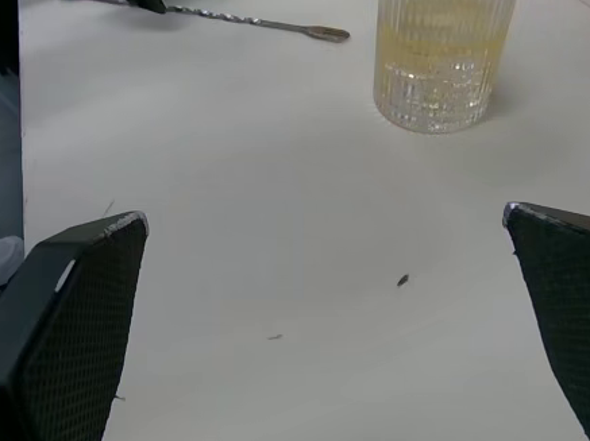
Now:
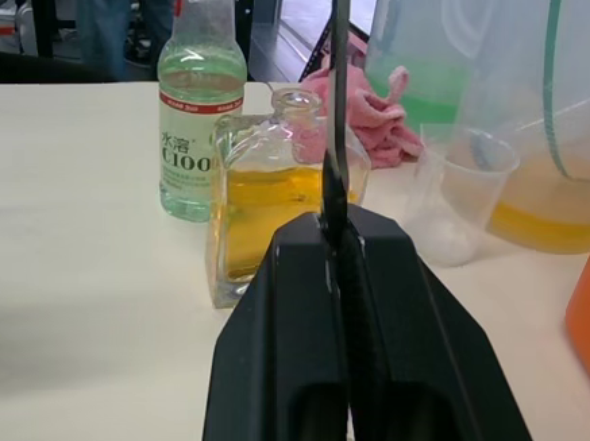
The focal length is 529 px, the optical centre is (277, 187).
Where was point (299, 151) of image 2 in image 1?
out of view
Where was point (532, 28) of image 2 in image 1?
out of view
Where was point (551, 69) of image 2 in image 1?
out of view
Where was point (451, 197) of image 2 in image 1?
out of view
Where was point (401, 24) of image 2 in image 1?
out of view
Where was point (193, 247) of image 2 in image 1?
out of view
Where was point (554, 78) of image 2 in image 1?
out of view
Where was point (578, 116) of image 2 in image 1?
out of view
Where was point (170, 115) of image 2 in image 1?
out of view
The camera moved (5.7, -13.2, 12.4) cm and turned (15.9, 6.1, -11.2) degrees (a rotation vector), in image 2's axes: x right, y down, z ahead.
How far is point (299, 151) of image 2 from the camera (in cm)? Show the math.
Match in image 1: out of view, so can't triangulate
Depth by eye ≈ 32.6 cm
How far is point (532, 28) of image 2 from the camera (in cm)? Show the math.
Match in image 1: out of view, so can't triangulate
Depth by eye ≈ 42.5 cm
